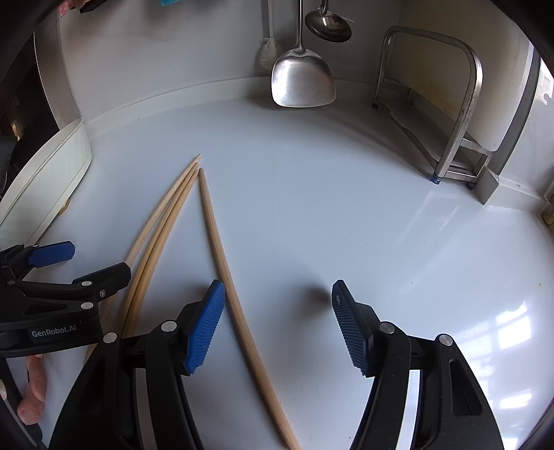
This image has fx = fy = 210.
Prompt: Depth ordering question: the desk @ (346, 207) in front of point (186, 326) relative to the camera?
Response: No

Prompt: What distance separates point (324, 320) from the camera?
Response: 0.115 metres

Prompt: Tell me how far it is between the desk @ (346, 207) and point (186, 326).
Response: 0.141 metres

Prompt: By how much does the camera's distance to point (217, 227) exceed its distance to point (242, 286)?
Response: 0.027 metres

Prompt: Estimate how far from the lens point (240, 92) is.
Response: 0.317 metres

Prompt: Give me the depth of point (318, 67).
Response: 0.229 metres

